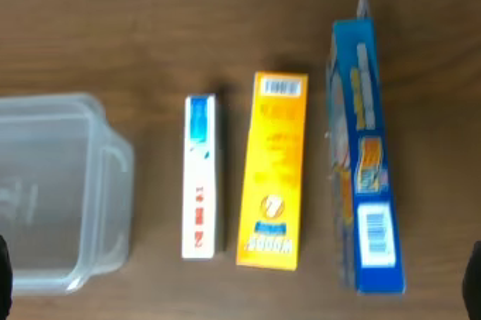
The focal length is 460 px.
Figure out whether the blue box at pixel 358,150 lies left or right of the hand.
=> right
Fingertips to the yellow box at pixel 271,196: how far? Measure in meters.
=> 0.228 meters
how much further does the gripper need to advance to be level with the blue box at pixel 358,150
Measure in meters.
=> 0.169 meters
